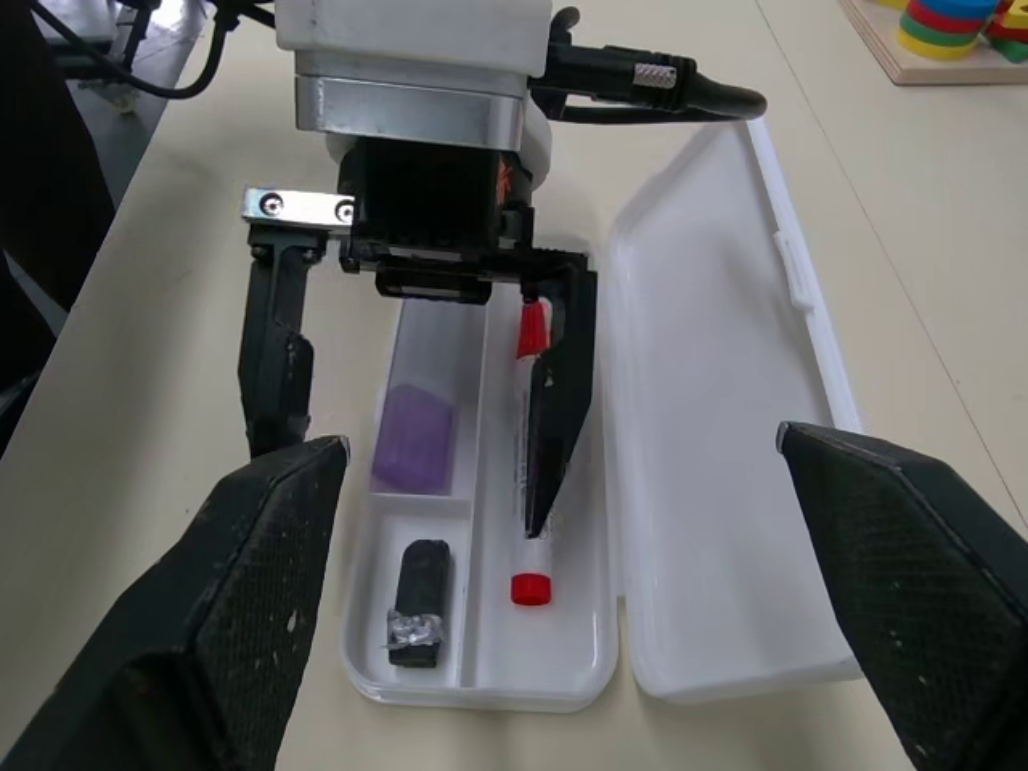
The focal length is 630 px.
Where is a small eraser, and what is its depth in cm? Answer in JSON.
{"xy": [421, 596], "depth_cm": 20.6}
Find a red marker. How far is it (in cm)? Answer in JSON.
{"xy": [532, 562], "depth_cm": 21.4}
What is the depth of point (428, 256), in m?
0.170
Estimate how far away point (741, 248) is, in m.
0.202
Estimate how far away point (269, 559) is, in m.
0.069
